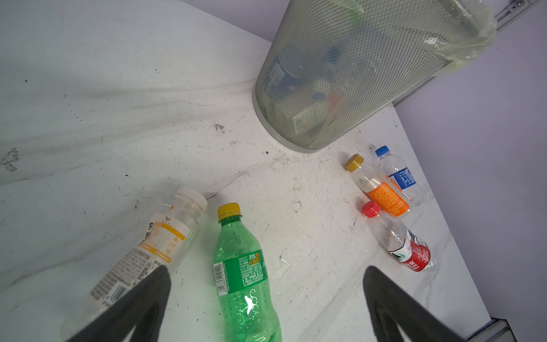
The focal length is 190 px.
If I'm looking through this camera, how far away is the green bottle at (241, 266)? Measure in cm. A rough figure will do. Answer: about 21 centimetres
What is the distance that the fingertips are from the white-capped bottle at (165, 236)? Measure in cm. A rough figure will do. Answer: about 14 centimetres
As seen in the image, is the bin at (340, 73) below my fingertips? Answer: no
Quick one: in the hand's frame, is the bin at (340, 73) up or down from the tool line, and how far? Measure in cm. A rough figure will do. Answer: up 8 centimetres
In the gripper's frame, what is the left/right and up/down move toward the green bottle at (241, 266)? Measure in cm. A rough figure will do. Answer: left 3 centimetres and down 10 centimetres
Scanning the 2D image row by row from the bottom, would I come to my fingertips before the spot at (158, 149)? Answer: yes
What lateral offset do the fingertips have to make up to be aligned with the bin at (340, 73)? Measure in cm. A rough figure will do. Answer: right 10 centimetres
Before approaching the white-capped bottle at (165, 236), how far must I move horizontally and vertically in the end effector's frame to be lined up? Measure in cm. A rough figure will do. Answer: left 10 centimetres and down 6 centimetres
